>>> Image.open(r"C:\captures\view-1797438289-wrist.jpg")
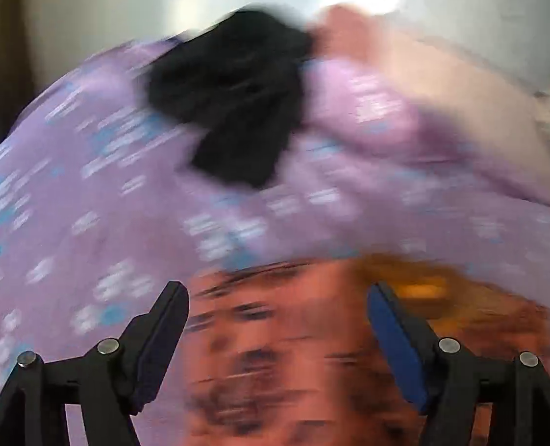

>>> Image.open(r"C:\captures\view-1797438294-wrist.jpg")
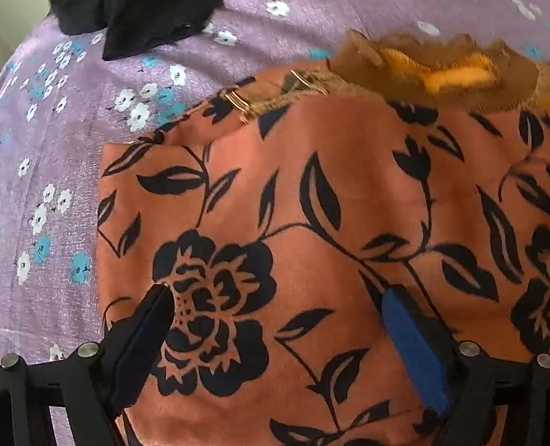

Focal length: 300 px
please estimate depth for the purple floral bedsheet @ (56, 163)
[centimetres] Approximately 20.9 cm.
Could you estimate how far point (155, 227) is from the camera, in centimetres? It's about 14.5 cm away.
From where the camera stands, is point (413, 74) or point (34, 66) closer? Point (413, 74) is closer.
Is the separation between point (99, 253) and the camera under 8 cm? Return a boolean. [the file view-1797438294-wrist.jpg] false
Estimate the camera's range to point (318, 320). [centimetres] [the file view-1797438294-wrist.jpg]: Its depth is about 11.3 cm.
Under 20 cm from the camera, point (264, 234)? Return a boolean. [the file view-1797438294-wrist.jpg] true
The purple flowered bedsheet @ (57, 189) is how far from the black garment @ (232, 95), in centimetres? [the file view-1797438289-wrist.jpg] The distance is about 27.4 cm.
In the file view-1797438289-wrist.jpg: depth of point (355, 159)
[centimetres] Approximately 44.1 cm.
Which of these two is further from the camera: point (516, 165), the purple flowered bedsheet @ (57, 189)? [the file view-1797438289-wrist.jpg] Probably point (516, 165).
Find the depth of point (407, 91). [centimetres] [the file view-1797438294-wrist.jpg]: Depth: 16.0 cm.
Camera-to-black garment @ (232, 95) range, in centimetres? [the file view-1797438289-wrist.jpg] Maybe 38.6 cm.
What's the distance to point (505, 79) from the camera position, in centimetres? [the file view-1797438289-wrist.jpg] Depth: 44.5 cm.
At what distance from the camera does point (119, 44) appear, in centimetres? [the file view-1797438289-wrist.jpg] 66.5 cm, roughly.
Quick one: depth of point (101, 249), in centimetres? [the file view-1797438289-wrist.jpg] The camera is 28.6 cm from point (101, 249).
